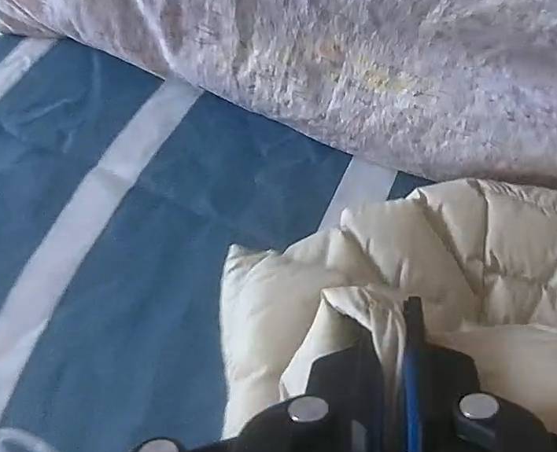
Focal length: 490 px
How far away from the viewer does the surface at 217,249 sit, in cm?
26.0

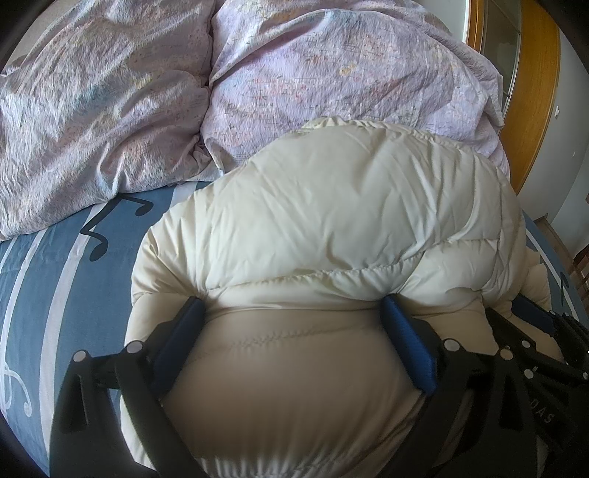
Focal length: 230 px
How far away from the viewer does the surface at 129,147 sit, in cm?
19.4

